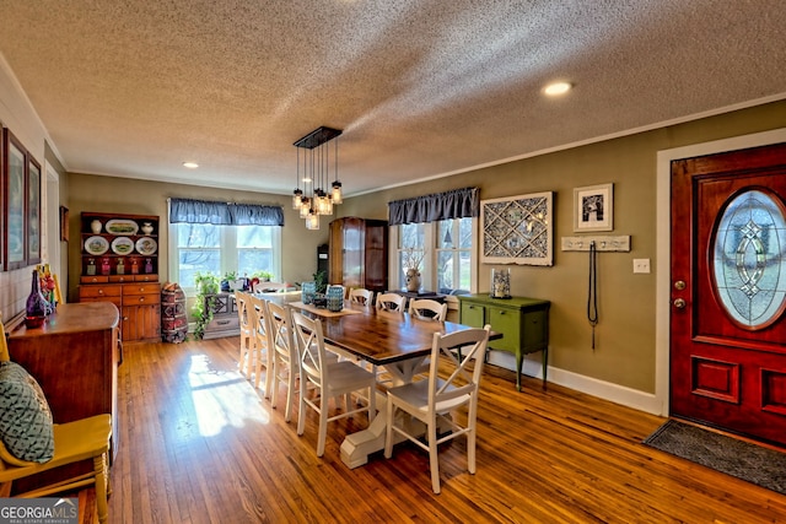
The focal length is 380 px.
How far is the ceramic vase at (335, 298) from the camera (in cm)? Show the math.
Edges: (334, 285), (334, 312)
Actual span ≈ 25.5 cm
Span in the image = 312 - 285 = 27 px
Distance = focal length * actual span / span in the image = 380 * 25.5 / 27 = 358.9 cm
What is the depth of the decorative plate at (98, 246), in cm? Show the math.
Edges: (83, 245), (109, 245)
Actual span ≈ 36.4 cm
Span in the image = 109 - 83 = 26 px
Distance = focal length * actual span / span in the image = 380 * 36.4 / 26 = 532.0 cm
